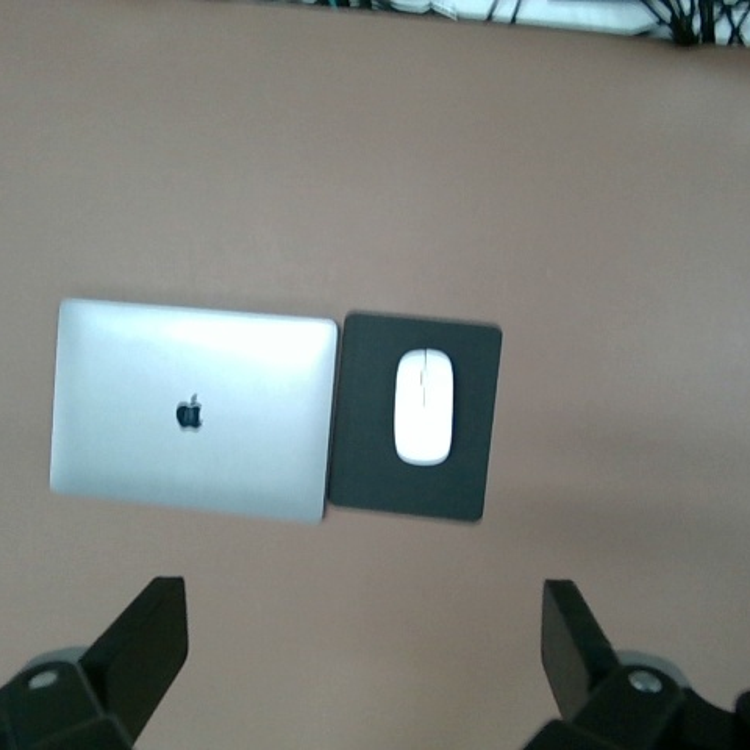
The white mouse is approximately 5.9 cm in width.
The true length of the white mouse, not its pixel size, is 11.7 cm.
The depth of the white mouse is 61.6 cm.
